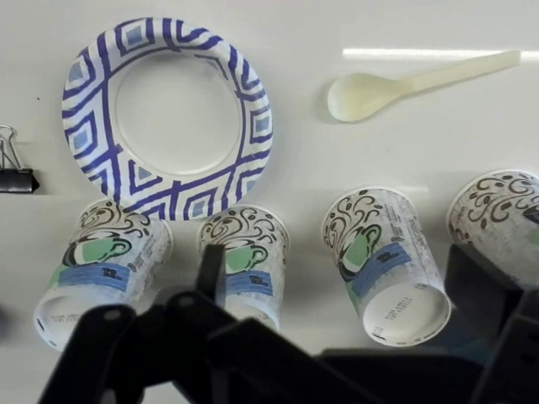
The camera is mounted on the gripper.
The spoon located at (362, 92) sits 0.31 m from the camera.
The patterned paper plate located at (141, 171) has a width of 0.15 m.
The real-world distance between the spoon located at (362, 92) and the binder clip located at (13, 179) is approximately 0.29 m.
